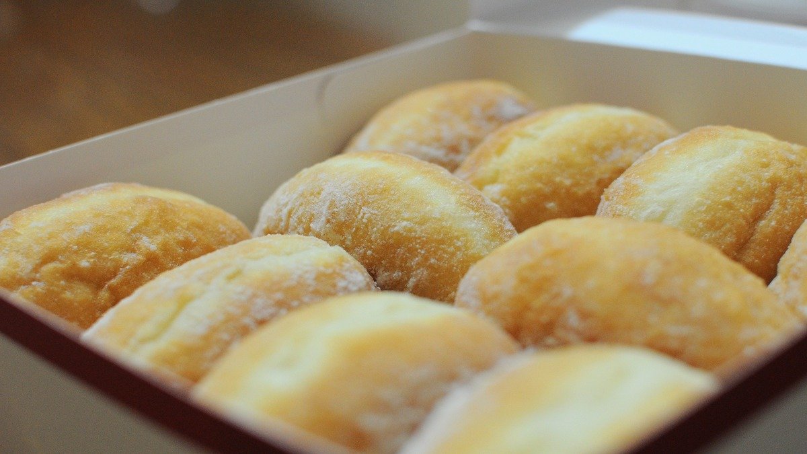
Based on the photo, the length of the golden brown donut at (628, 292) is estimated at 3.3 in.
